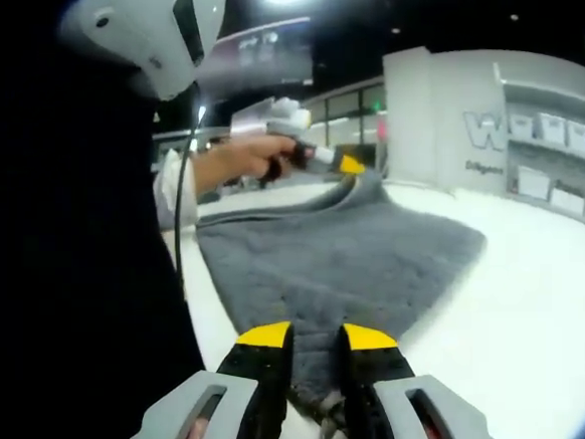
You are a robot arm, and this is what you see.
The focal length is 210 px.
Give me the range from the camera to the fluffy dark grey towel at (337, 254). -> About 22.1 centimetres
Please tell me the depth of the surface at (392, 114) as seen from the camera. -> About 272.0 centimetres
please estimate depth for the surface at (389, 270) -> About 18.0 centimetres
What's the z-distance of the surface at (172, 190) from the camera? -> About 28.9 centimetres
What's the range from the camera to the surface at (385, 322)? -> About 11.9 centimetres
